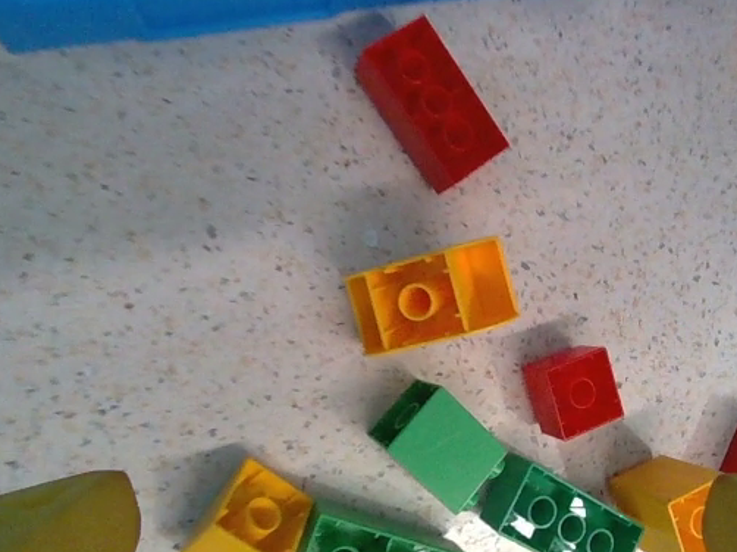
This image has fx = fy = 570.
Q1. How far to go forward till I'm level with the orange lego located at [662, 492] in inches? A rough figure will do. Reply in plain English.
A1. 4 in forward.

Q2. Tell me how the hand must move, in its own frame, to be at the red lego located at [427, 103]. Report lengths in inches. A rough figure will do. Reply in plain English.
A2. It's 0 in to the right, 1 in up and 7 in forward.

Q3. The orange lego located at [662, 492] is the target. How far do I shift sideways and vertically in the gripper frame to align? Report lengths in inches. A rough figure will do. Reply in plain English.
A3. Aligning the claw with the orange lego located at [662, 492] in the gripper's own frame takes 4 in to the right and 4 in down.

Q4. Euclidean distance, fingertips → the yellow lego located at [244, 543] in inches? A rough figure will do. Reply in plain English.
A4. Distance is 5 in.

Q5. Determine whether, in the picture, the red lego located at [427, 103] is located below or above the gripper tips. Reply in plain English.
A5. In the picture, the red lego located at [427, 103] is above the gripper tips.

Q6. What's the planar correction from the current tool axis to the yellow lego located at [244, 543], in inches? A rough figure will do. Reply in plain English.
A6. In the gripper's frame, pointing the fingers straight at the yellow lego located at [244, 543] calls for a shift of 2 in to the left and 4 in down.

